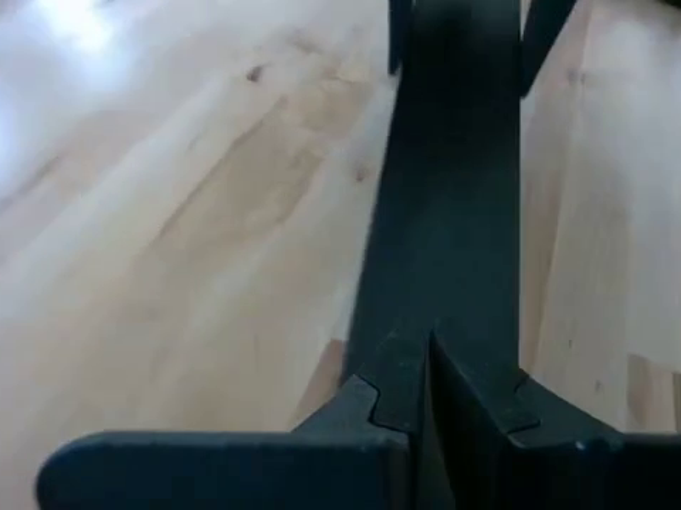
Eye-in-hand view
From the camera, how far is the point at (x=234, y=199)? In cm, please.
23.9 cm
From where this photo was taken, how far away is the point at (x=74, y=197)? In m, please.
0.228 m
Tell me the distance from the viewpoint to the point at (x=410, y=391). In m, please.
0.067 m
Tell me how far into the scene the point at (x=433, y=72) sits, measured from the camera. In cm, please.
18.0 cm
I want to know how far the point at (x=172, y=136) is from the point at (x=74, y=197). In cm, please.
5.9 cm
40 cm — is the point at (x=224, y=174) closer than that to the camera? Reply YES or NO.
YES
